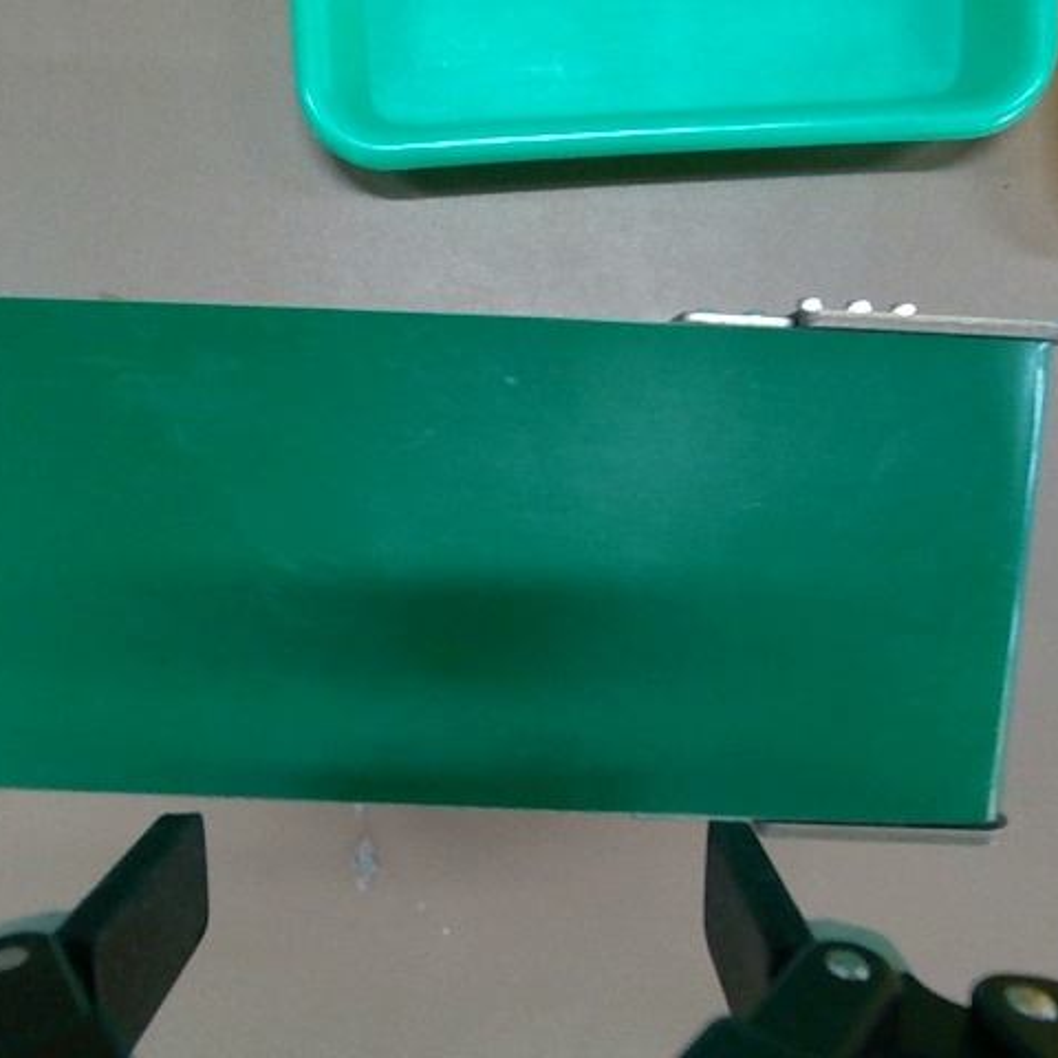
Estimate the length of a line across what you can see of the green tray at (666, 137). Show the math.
Physical span ≈ 24.9 cm
Opposite edges: (296, 85), (1048, 85)
Span in the image = 1048 - 296 = 752 px
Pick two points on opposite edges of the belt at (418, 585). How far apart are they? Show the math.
Physical span ≈ 14.7 cm
Opposite edges: (410, 802), (430, 316)
Span in the image = √((430 - 410)² + (802 - 316)²) = 486 px
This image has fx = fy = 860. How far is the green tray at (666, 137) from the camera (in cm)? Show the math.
Distance from the camera = focal length · physical span / span in the image = 860 · 24.9 / 752 = 28.5 cm
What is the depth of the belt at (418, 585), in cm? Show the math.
Distance from the camera = focal length · physical span / span in the image = 860 · 14.7 / 486 = 26.0 cm
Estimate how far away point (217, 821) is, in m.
0.340
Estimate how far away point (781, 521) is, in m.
0.253
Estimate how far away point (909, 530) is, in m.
0.254
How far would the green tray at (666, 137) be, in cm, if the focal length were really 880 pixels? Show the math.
Distance from the camera = focal length · physical span / span in the image = 880 · 24.9 / 752 = 29.1 cm
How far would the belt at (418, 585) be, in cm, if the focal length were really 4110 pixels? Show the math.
Distance from the camera = focal length · physical span / span in the image = 4110 · 14.7 / 486 = 124.3 cm
